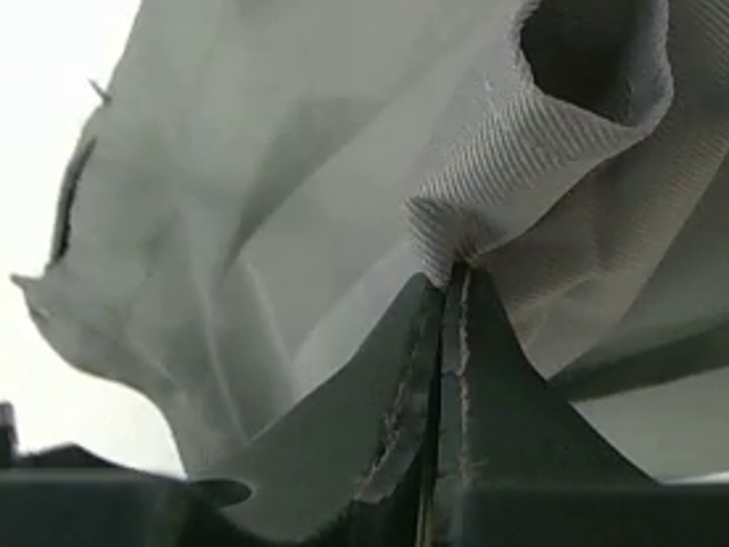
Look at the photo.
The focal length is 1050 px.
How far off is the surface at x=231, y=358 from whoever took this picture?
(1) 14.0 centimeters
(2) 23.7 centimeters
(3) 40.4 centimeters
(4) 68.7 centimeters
3
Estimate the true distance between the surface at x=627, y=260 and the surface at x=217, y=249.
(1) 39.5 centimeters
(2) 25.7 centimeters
2
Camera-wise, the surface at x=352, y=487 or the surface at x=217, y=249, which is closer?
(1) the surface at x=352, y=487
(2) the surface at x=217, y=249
1
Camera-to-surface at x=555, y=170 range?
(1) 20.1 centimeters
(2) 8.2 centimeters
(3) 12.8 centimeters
3
